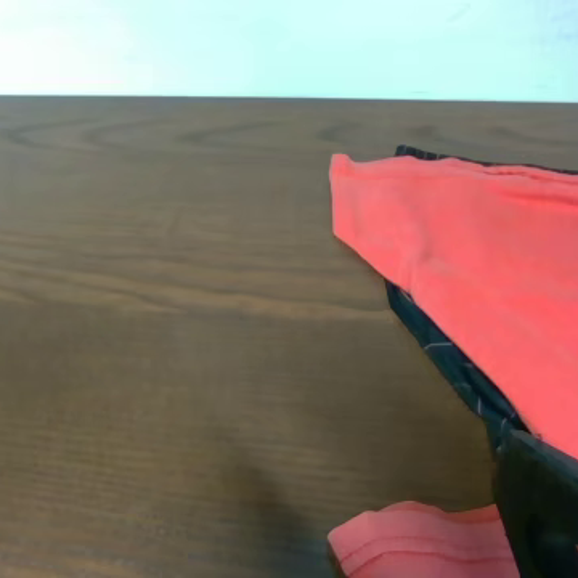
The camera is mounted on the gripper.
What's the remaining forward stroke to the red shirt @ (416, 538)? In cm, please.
around 7.6 centimeters
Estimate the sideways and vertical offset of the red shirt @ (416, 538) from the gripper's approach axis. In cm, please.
right by 7.3 centimeters, then down by 10.7 centimeters
